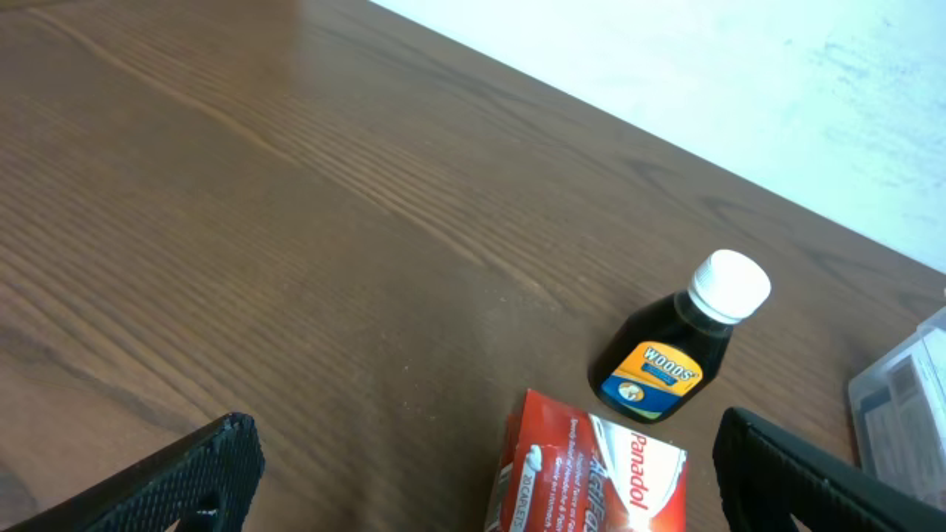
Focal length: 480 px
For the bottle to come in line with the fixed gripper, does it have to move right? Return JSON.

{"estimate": false}

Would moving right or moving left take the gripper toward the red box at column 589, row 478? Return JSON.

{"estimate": "right"}

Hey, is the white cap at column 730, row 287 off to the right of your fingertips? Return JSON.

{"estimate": true}

